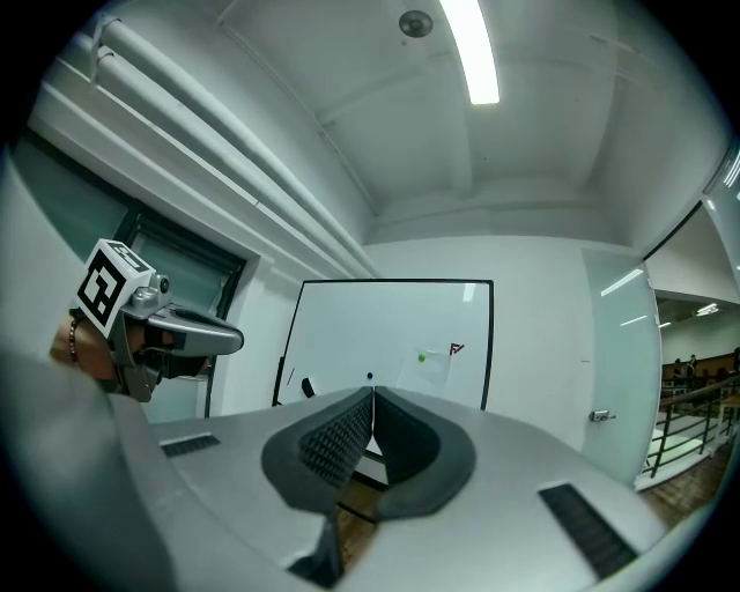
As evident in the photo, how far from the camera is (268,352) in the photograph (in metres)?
1.183

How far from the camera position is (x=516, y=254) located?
4.256ft

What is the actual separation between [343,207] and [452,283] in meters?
1.601

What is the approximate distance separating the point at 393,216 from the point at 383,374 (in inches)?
80.54

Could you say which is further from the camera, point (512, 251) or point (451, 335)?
point (512, 251)

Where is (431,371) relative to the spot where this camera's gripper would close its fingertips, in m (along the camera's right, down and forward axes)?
(0.268, 0.270, 0.597)

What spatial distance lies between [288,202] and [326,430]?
3.808 feet

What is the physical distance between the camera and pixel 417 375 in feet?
2.373

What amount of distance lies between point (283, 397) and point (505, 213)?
2663 millimetres

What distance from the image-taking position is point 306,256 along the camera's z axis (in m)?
1.450

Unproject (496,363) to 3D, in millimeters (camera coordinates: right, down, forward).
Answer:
(943, 500, 1109)

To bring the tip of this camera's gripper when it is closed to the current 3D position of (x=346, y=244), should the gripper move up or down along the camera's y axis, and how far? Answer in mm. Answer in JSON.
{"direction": "up", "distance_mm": 434}

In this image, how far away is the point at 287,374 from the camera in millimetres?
1046

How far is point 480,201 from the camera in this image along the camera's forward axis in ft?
5.648

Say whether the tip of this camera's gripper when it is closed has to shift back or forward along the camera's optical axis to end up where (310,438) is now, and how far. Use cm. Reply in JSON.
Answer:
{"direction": "back", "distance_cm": 5.5}

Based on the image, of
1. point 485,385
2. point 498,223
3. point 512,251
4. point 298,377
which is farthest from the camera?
point 498,223

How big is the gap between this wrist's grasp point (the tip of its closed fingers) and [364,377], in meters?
0.793

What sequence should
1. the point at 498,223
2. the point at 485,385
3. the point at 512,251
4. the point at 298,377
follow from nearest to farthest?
the point at 485,385
the point at 298,377
the point at 512,251
the point at 498,223

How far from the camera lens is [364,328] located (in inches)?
35.84

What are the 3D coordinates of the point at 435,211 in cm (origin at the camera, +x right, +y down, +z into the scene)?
(78.4, -106.7, 195.4)

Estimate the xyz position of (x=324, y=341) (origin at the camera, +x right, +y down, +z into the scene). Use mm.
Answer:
(-280, 261, 996)

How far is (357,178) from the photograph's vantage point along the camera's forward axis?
1.887 m

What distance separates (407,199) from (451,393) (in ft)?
7.800

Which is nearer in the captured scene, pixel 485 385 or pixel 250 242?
pixel 485 385

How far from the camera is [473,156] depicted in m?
1.505

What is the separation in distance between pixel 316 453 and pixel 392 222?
2393 millimetres

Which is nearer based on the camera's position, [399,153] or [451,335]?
[451,335]
